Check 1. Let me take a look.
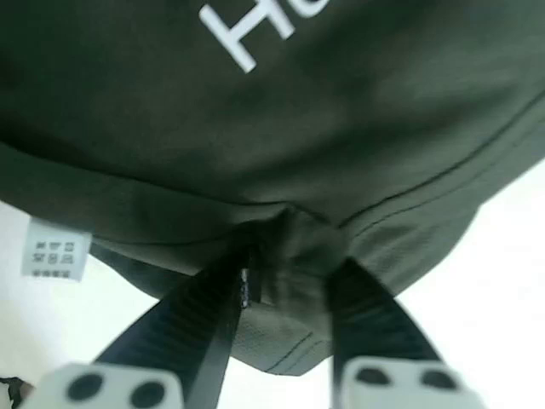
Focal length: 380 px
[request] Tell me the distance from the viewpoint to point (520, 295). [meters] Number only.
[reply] 0.16
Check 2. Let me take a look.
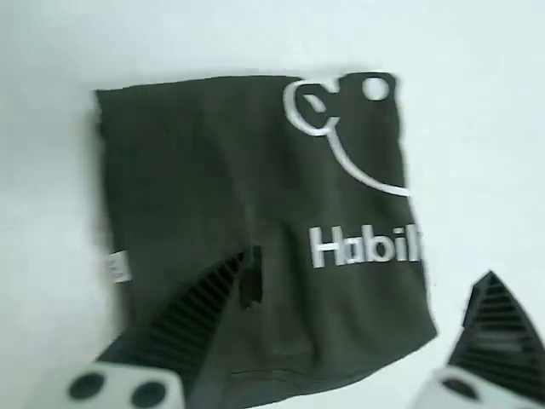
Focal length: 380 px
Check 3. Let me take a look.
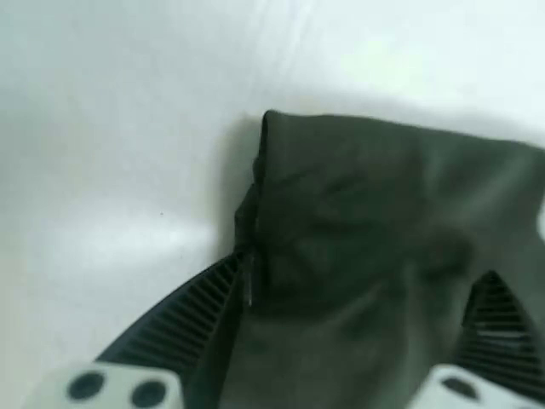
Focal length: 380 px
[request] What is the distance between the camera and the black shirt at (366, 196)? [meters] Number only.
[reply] 0.13
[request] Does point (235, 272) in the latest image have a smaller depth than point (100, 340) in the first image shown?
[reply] yes
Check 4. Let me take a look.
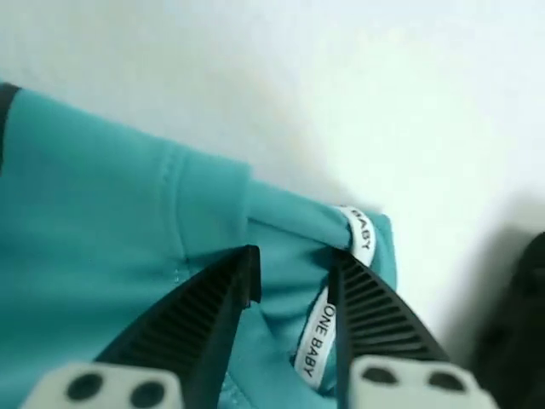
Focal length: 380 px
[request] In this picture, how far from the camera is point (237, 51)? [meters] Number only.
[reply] 0.12
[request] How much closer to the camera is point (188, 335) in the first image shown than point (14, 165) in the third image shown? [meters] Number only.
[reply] 0.03
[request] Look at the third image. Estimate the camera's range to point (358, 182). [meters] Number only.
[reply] 0.13
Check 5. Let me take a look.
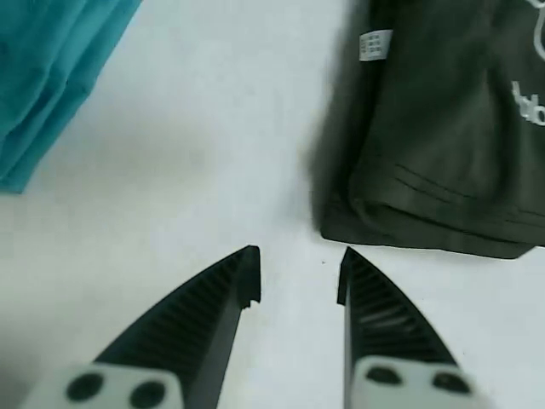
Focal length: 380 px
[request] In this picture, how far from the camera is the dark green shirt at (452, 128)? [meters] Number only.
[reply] 0.18
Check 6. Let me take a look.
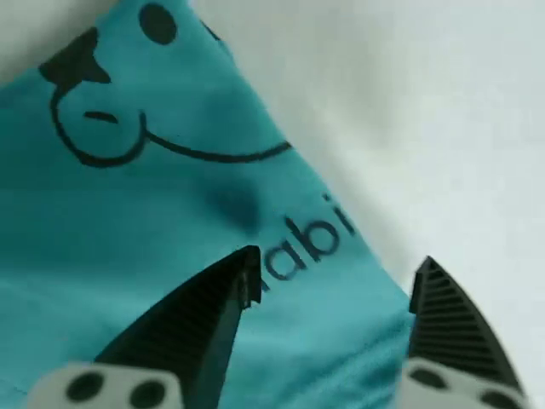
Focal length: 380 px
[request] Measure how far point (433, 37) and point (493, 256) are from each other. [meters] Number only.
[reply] 0.10
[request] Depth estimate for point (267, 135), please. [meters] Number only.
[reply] 0.15
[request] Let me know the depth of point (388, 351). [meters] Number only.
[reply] 0.17
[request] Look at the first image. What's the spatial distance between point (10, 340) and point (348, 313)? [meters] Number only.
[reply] 0.18
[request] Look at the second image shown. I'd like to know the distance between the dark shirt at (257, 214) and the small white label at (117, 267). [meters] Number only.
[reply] 0.07
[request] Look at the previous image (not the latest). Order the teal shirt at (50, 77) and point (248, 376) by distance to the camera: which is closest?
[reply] teal shirt at (50, 77)
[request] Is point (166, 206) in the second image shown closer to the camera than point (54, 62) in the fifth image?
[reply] no
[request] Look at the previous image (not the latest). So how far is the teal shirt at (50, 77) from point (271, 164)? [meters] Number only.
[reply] 0.10
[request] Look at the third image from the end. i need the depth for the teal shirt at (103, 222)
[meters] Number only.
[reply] 0.12
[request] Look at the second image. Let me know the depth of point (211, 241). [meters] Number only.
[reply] 0.20
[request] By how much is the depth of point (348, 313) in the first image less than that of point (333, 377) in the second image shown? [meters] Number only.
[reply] 0.11
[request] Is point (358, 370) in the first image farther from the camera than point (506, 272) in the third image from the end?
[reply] no
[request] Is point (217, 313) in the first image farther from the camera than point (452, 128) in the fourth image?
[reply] no
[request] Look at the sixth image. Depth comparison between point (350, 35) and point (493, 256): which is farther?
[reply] point (493, 256)
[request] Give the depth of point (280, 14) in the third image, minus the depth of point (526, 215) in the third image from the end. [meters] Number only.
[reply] -0.02
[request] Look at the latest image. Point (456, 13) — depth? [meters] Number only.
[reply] 0.15
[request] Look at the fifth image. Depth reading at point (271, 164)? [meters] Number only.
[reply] 0.19
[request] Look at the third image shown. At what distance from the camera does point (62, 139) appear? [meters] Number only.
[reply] 0.12
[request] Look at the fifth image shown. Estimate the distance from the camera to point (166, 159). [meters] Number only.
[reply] 0.18
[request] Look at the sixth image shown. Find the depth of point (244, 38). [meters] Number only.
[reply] 0.14
